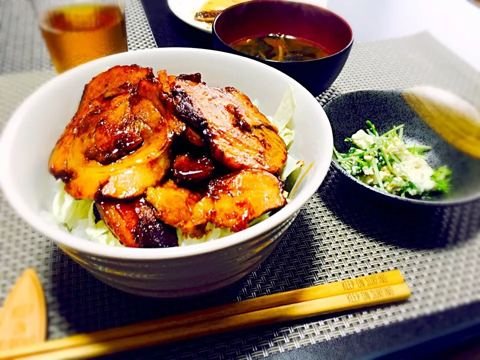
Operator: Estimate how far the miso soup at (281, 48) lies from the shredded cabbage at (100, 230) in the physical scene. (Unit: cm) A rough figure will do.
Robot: The actual distance between the shredded cabbage at (100, 230) and the miso soup at (281, 48) is close to 22cm.
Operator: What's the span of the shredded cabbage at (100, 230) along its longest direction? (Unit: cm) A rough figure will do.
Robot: Based on the photo, the length of the shredded cabbage at (100, 230) is estimated at 13cm.
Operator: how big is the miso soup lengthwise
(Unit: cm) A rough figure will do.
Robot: In real life, the miso soup is about 8cm long.
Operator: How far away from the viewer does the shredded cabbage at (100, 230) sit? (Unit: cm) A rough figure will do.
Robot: The distance between the lens and the shredded cabbage at (100, 230) is 25cm.
